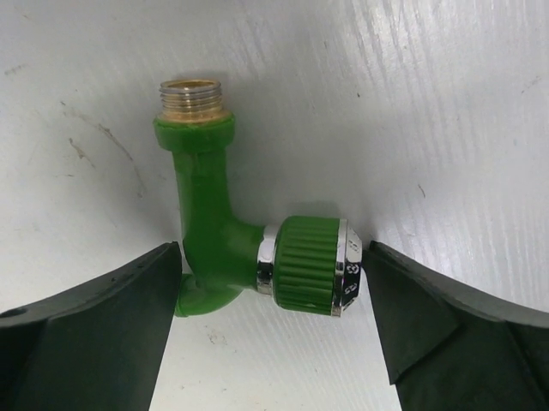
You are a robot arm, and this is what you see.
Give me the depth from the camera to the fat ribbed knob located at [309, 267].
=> Somewhere near 11.9 centimeters.
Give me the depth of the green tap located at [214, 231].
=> Somewhere near 12.7 centimeters.
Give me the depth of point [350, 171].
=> Somewhere near 13.1 centimeters.
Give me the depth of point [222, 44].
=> Somewhere near 11.2 centimeters.
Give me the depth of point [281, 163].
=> Somewhere near 13.1 centimeters.
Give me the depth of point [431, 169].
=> Somewhere near 12.7 centimeters.
